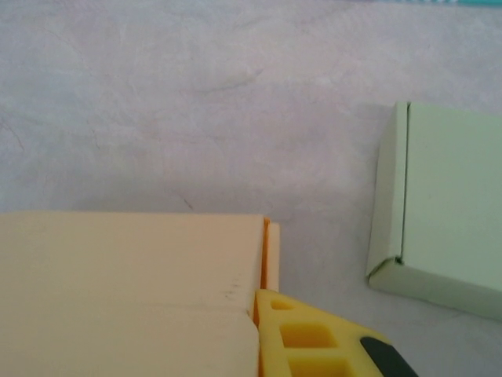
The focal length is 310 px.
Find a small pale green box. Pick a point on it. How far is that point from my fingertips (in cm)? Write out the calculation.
Where the fingertips would meet: at (252, 305), depth ≈ 9.3 cm
Small pale green box: at (436, 241), depth ≈ 14.0 cm
Ahead = object depth - fingertip depth = 14.0 - 9.3 = 4.7 cm
Right of the fingertips ≈ 8.5 cm
Down from the fingertips ≈ -1.1 cm
Straight-line distance = sqrt(ahead^2 + right^2 + down^2) = sqrt(4.7^2 + 8.5^2 + (-1.1)^2) = 9.8 cm
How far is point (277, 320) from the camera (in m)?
0.070
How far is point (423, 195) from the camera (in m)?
0.151
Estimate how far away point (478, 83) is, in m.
0.244
